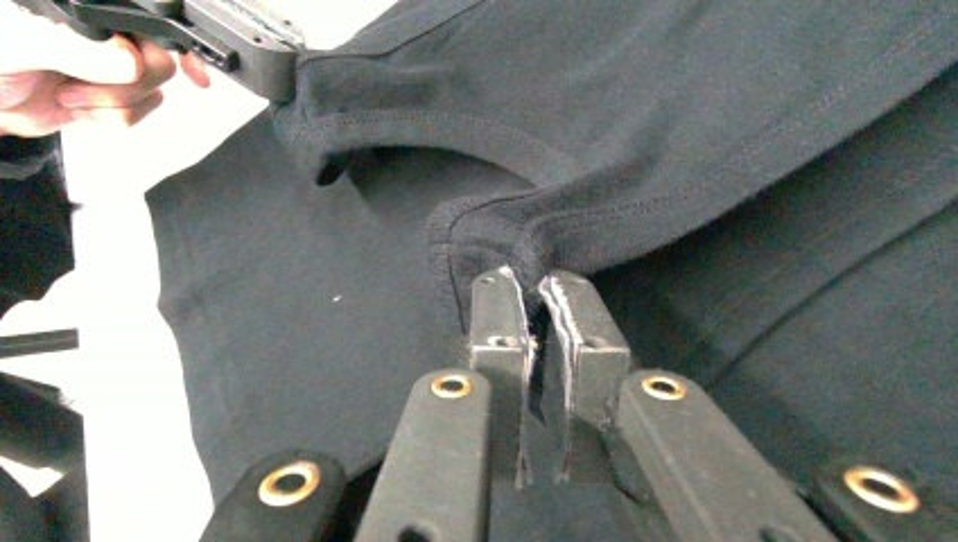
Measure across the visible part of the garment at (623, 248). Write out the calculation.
True size ~ 32.6 cm
Opposite edges: (161, 250), (947, 247)
Size in the image = sqrt((947 - 161)**2 + (250 - 247)**2) = 786 px
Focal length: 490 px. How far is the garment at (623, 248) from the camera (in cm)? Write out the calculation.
Depth = focal length * true size / size in the image = 490 * 32.6 / 786 = 20.3 cm
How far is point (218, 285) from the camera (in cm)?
23.4
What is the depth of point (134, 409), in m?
0.21
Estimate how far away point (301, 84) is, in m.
0.19
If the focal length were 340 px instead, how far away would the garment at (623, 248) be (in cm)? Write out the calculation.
Depth = focal length * true size / size in the image = 340 * 32.6 / 786 = 14.1 cm
